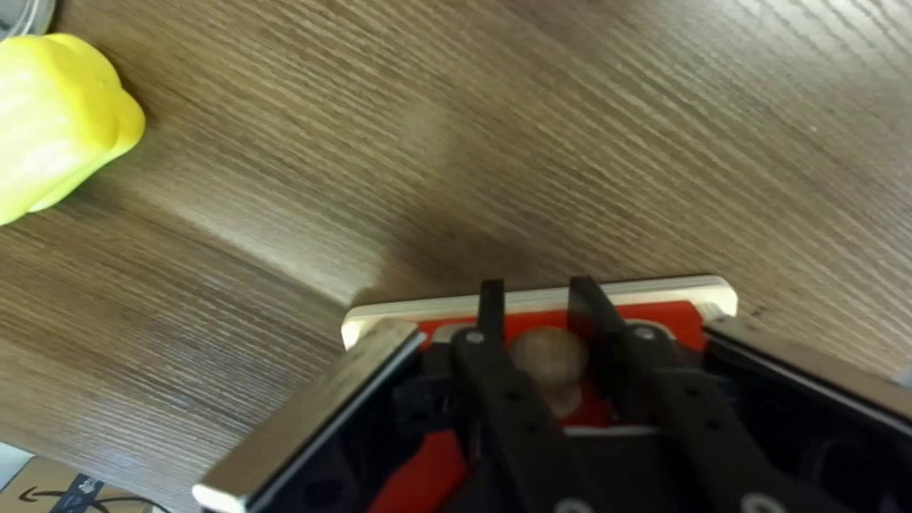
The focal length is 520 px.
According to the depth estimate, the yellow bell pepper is 5.8 in from the camera.
